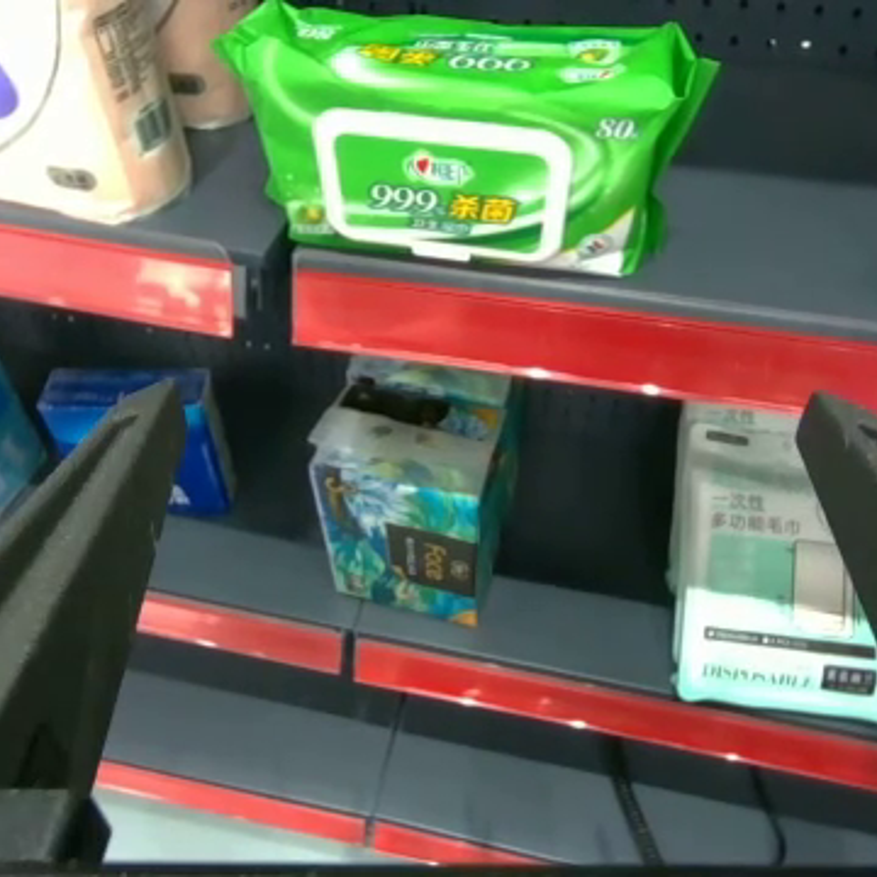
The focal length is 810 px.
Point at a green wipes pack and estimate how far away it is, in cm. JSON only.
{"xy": [473, 137], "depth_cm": 34.5}
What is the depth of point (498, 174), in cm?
35.5
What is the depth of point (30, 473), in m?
0.78
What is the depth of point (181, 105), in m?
0.48
